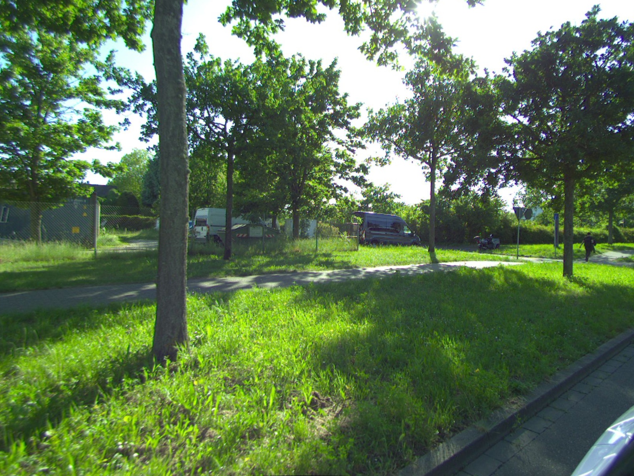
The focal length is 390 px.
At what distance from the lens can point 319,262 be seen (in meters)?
12.6

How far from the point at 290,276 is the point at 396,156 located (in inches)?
507

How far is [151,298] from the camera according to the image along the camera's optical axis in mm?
6032

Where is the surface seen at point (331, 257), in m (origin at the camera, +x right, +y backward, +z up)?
(0.56, -14.83, -0.69)

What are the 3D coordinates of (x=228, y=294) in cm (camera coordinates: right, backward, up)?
(-155, -681, -95)

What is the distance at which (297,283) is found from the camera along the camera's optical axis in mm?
7960

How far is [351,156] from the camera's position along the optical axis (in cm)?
2223

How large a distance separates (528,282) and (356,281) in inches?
177

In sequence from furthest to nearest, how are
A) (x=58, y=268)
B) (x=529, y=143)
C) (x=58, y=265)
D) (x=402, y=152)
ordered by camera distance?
1. (x=402, y=152)
2. (x=529, y=143)
3. (x=58, y=265)
4. (x=58, y=268)

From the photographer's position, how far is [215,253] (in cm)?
1494

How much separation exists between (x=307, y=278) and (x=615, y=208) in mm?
43396

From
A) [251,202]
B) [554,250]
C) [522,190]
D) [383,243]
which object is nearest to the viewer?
[251,202]

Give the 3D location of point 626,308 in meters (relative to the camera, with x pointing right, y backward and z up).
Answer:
(5.56, -7.28, -1.22)

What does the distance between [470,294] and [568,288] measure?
124 inches

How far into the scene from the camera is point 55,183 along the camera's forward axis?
13.5 meters

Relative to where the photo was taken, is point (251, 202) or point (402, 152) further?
point (402, 152)

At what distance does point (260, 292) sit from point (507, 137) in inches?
378

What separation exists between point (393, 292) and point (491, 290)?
273cm

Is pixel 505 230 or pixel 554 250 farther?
pixel 505 230

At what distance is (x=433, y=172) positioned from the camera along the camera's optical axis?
20.7 m

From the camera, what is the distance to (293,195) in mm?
20405

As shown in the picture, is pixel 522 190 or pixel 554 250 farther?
pixel 522 190

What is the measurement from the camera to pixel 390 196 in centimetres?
4756
